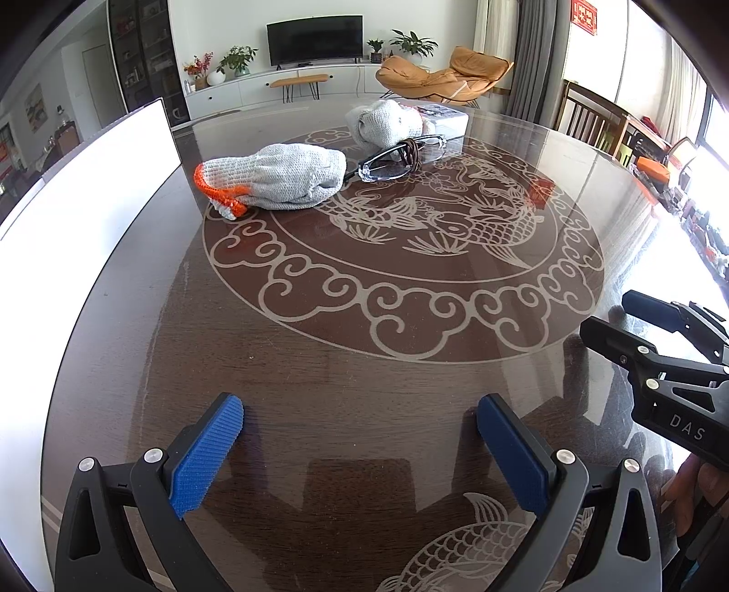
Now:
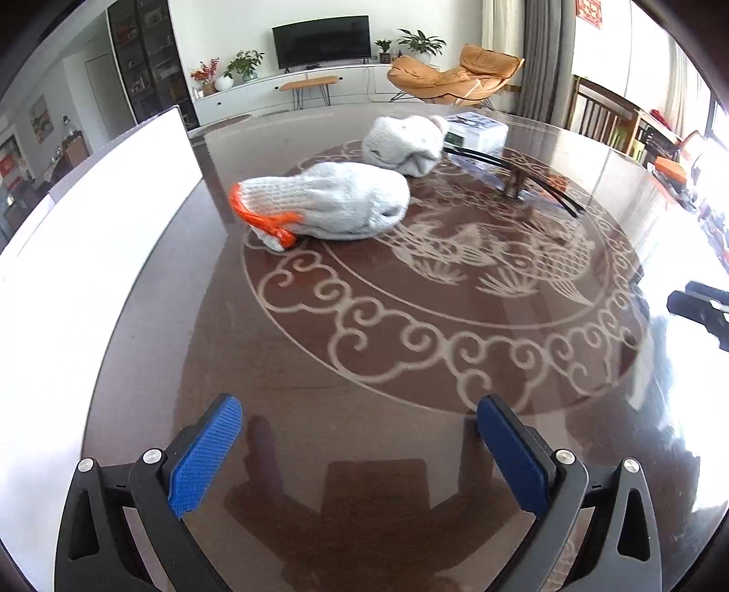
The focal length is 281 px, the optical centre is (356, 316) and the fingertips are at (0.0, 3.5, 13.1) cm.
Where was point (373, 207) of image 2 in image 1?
[311, 179]
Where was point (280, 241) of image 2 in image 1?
[232, 210]
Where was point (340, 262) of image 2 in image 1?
[281, 227]
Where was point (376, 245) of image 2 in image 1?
[317, 214]
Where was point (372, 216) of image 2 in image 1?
[311, 187]
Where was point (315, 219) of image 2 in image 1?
[262, 191]
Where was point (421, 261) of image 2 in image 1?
[354, 225]
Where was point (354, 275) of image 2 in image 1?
[290, 237]
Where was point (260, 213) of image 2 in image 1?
[218, 187]
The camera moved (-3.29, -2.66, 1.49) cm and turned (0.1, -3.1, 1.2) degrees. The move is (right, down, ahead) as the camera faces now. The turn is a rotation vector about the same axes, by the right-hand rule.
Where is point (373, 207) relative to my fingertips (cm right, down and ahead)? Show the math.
In image 1: (311, 179)
Lens distortion: too large to triangulate
Depth by eye ≈ 15.9 cm
Right of the camera ≈ 1.0 cm
Down from the camera ≈ -6.5 cm
From the fingertips = (right, down, depth) - fingertips = (1.0, -6.5, 15.9) - (0.0, 3.5, 13.1) = (1.0, -10.0, 2.8) cm
If I closed now, would that point be between the fingertips? no
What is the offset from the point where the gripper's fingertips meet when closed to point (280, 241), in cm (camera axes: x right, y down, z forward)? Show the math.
In image 1: (232, 210)
Lens distortion: too large to triangulate
Depth by eye ≈ 16.5 cm
Right of the camera ≈ -4.7 cm
Down from the camera ≈ -4.6 cm
From the fingertips = (right, down, depth) - fingertips = (-4.7, -4.6, 16.5) - (0.0, 3.5, 13.1) = (-4.7, -8.1, 3.4) cm
If I closed now, would that point be between the fingertips? no
